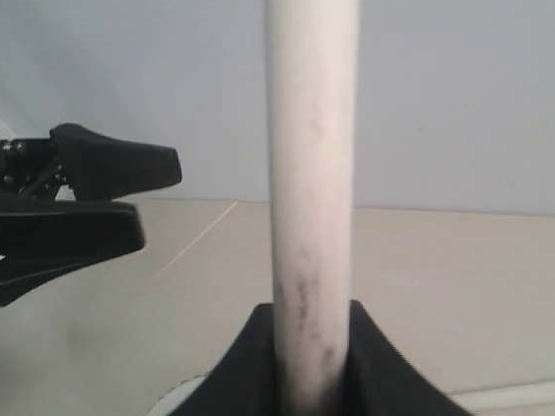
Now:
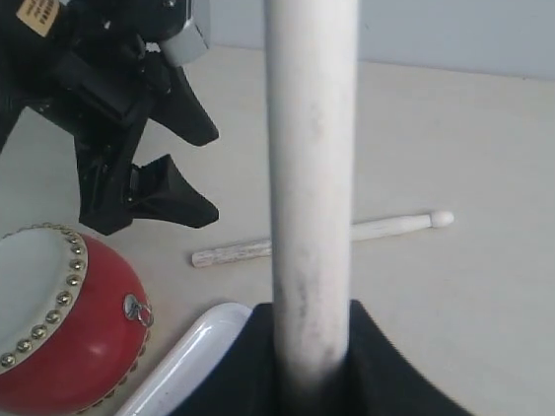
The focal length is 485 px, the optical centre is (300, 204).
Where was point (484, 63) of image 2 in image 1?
out of view
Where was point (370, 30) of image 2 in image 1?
[510, 184]
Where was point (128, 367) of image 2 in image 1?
out of view
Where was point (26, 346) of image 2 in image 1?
out of view
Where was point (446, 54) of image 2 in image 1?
out of view
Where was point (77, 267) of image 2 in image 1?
hidden
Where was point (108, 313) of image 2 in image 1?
out of view
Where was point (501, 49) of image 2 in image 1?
out of view
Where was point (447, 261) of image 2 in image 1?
out of view
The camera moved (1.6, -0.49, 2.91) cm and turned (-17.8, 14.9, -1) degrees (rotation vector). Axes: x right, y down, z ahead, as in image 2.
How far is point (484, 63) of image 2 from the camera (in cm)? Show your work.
Match in image 1: out of view, so can't triangulate
Depth ≈ 48.0 cm
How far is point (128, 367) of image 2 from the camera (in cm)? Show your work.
Match in image 1: out of view, so can't triangulate
Depth ≈ 37.5 cm
